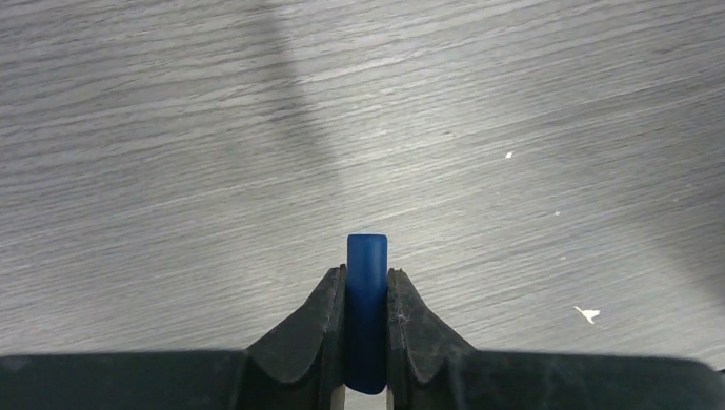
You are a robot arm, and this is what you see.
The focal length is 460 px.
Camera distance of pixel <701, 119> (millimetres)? 209
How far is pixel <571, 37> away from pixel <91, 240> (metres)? 0.208
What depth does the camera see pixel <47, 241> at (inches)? 7.1
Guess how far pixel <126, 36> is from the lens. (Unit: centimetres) 15.2
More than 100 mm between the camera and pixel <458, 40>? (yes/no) Yes
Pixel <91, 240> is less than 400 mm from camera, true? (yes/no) Yes
